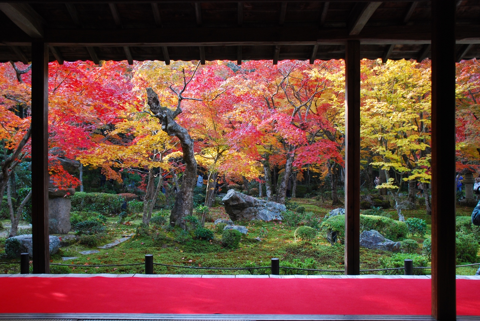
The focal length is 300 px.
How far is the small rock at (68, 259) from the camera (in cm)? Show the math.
Opposite edges: (61, 258), (77, 257)
Actual size ~ 36.6 cm
Size in the image = sqrt((77 - 61)**2 + (258 - 257)**2) = 16 px
Distance = focal length * actual size / size in the image = 300 * 36.6 / 16 = 686.2 cm
